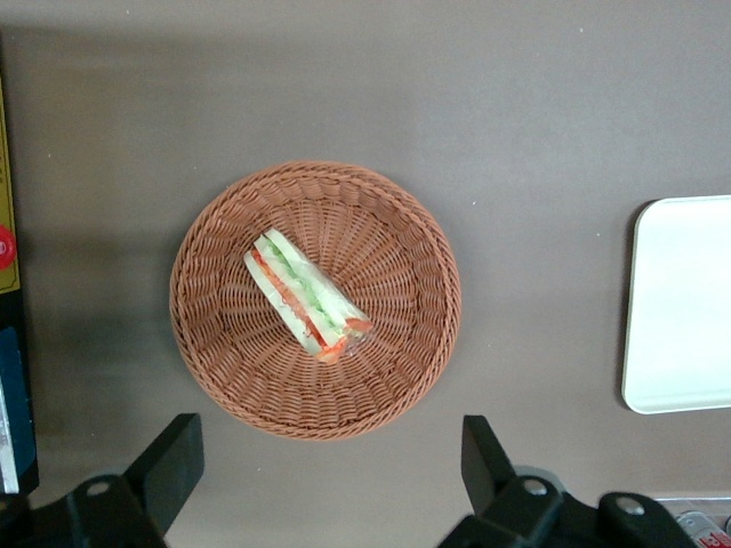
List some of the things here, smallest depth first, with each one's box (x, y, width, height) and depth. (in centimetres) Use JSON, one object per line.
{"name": "wrapped sandwich", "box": [244, 228, 128, 136], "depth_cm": 39.8}
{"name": "wicker basket", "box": [170, 162, 290, 278], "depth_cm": 47.8}
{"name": "white tray", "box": [622, 195, 109, 218], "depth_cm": 54.5}

